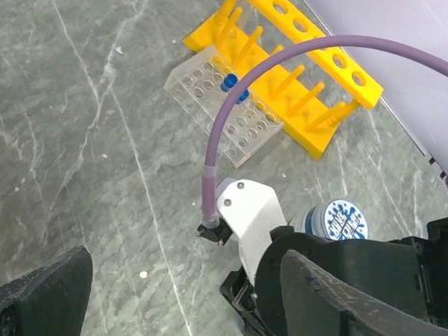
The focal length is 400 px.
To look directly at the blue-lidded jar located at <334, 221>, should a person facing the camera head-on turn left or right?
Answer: left
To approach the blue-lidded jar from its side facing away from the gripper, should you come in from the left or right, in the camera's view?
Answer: right
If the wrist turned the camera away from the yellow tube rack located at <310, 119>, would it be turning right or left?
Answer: left
